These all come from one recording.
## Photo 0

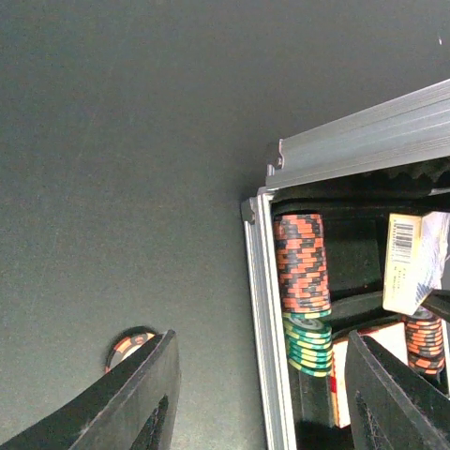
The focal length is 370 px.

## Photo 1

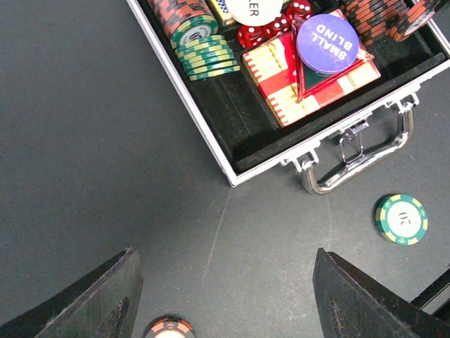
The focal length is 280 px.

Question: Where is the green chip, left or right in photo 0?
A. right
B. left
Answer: A.

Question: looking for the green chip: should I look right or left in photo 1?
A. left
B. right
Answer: B.

